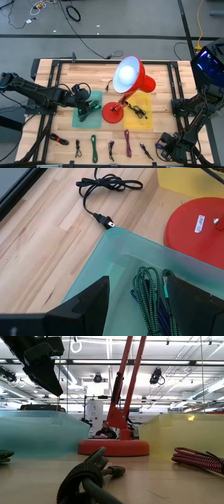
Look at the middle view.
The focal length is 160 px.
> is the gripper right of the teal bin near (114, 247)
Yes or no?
Yes
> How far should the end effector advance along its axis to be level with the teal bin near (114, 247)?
5.7 inches
